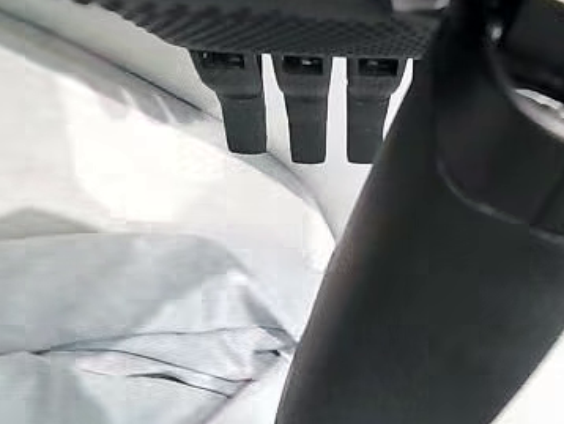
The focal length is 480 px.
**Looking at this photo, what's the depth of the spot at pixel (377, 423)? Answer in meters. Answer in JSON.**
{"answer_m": 0.083}

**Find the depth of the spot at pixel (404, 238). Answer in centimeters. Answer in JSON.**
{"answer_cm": 6.2}

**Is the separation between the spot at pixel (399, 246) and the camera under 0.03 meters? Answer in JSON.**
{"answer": false}

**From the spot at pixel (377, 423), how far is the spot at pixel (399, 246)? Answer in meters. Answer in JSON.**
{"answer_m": 0.038}

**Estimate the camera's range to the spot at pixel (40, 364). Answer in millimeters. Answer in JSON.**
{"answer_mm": 208}

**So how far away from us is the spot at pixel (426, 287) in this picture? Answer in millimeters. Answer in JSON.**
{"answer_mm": 64}

